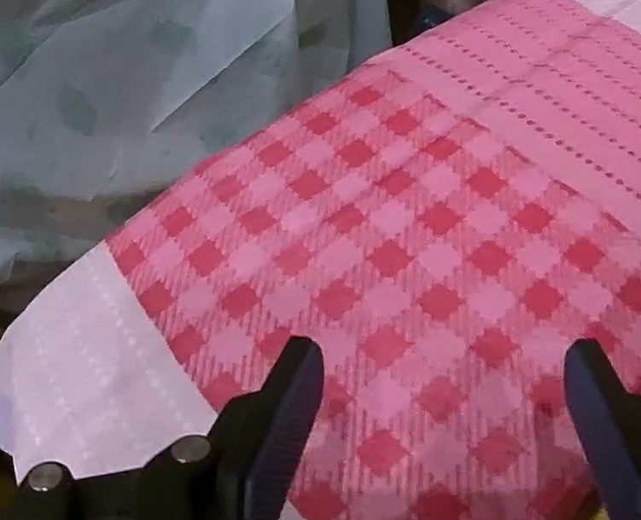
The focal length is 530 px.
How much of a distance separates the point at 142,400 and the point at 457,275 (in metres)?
0.128

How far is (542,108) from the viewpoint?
0.223 metres

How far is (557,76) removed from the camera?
0.766 ft

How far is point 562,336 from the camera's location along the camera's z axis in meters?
0.168

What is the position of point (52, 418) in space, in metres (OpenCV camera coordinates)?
(-0.112, 0.066, 0.188)

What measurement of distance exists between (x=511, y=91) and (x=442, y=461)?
0.175m

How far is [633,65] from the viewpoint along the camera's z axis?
0.231 m

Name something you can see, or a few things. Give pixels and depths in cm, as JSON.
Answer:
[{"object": "bench", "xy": [434, 215], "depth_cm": 20.3}]

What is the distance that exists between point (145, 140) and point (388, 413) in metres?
0.558

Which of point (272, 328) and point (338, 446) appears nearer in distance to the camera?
point (338, 446)

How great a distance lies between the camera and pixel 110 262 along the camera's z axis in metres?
0.221

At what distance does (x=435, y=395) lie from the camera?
0.166 m

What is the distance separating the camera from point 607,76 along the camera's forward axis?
23.0 centimetres

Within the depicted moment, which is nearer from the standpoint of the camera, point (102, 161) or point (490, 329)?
point (490, 329)

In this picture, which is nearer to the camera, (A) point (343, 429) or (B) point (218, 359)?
(A) point (343, 429)

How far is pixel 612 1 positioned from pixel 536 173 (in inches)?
6.66

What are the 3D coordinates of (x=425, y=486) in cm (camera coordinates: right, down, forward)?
(2.9, 7.1, 15.1)

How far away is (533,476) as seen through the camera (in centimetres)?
14.5
